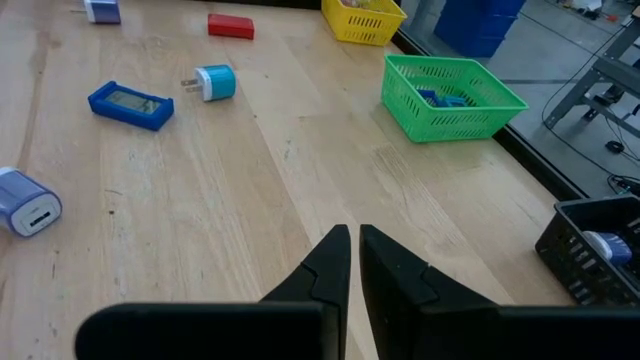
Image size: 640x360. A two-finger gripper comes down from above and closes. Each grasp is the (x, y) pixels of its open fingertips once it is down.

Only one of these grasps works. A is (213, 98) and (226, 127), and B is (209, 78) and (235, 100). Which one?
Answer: B

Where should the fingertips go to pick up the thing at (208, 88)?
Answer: [[163, 93], [251, 93]]

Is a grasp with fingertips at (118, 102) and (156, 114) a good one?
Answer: No

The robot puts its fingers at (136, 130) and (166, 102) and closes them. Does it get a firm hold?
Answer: Yes

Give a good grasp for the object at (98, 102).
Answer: [[127, 139], [174, 95]]

